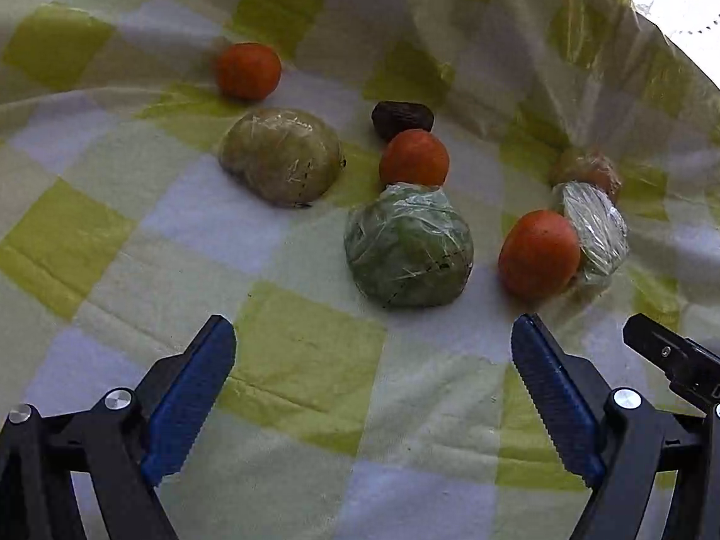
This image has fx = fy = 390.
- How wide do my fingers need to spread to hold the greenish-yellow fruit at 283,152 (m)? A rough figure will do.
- 0.06 m
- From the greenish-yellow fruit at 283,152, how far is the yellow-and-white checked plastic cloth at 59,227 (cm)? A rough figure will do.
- 11 cm
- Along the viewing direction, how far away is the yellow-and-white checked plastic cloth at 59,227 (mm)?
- 126 mm
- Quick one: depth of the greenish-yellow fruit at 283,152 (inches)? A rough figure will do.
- 7 in
